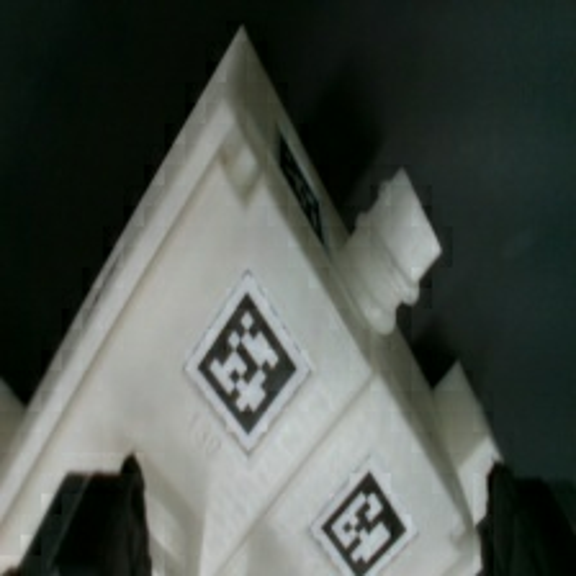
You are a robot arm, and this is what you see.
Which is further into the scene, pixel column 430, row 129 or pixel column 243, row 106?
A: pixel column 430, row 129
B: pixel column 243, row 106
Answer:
A: pixel column 430, row 129
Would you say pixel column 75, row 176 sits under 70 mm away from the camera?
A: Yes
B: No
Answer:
B: No
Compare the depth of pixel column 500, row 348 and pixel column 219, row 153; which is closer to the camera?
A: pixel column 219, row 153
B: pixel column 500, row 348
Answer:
A: pixel column 219, row 153
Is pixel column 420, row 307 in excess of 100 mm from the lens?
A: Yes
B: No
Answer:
A: Yes
